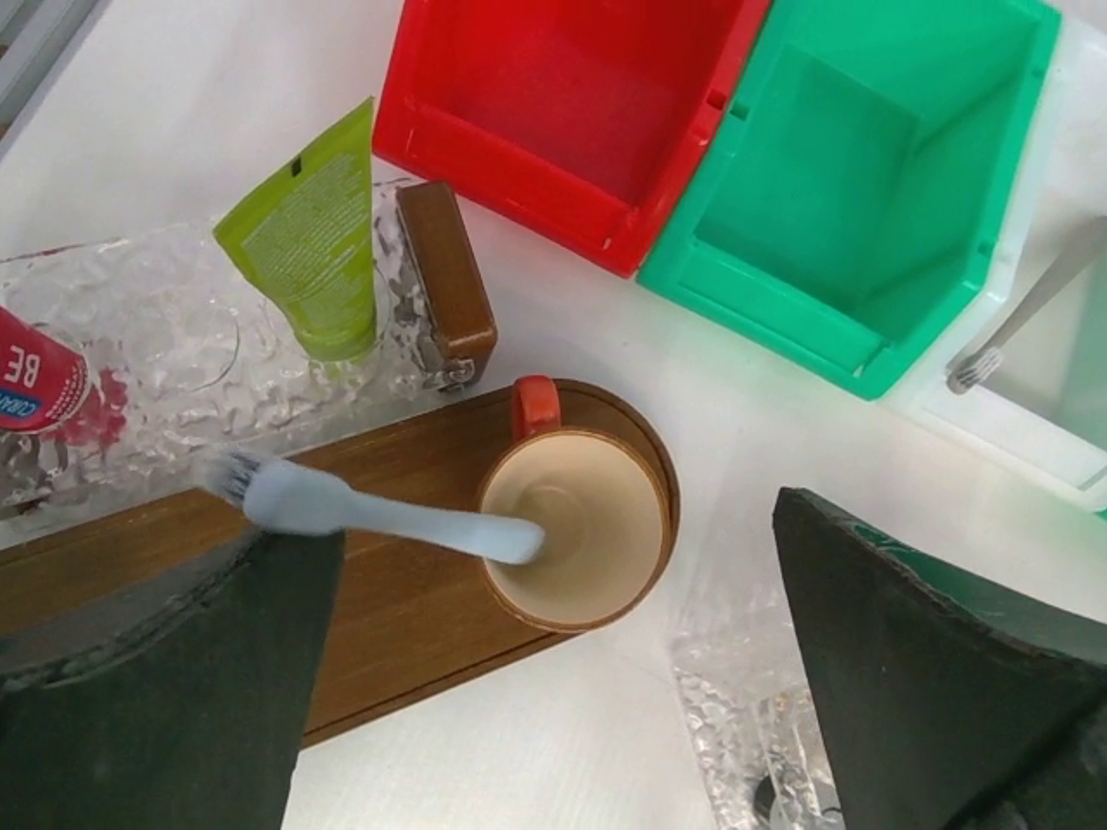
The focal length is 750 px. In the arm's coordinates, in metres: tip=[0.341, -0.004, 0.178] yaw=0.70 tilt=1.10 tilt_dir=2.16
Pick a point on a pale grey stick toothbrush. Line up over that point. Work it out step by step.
Pale grey stick toothbrush: pixel (1090, 237)
Spot straight below the gripper: (480, 541)
Offset right in the picture ≈ 0.314 m
Offset up in the picture ≈ 0.157 m
Picture right, in the arm's axes = (cos(yaw), sin(yaw)) = (cos(0.70), sin(0.70)) = (0.765, 0.644)
Picture up, in the arm's axes = (-sin(yaw), cos(yaw)) = (-0.644, 0.765)
Move = offset right · picture right + offset up · picture up = 0.314 · (0.765, 0.644) + 0.157 · (-0.644, 0.765) = (0.139, 0.322) m
Target = tip + move = (0.341, -0.004) + (0.139, 0.322) = (0.480, 0.318) m
Distance to move = √(0.139² + 0.322²) = 0.351 m
Lined up before the move (within 0.02 m)? 0.351 ≥ 0.02, so no
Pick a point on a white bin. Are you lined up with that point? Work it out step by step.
White bin: pixel (1106, 393)
Spot straight below the gripper: (480, 541)
Offset right in the picture ≈ 0.294 m
Offset up in the picture ≈ 0.069 m
Picture right, in the arm's axes = (cos(yaw), sin(yaw)) = (cos(0.70), sin(0.70)) = (0.765, 0.644)
Picture up, in the arm's axes = (-sin(yaw), cos(yaw)) = (-0.644, 0.765)
Move = offset right · picture right + offset up · picture up = 0.294 · (0.765, 0.644) + 0.069 · (-0.644, 0.765) = (0.180, 0.242) m
Target = tip + move = (0.341, -0.004) + (0.180, 0.242) = (0.521, 0.238) m
Distance to move = √(0.180² + 0.242²) = 0.302 m
Lined up (within 0.02 m)? 0.302 ≥ 0.02, so no
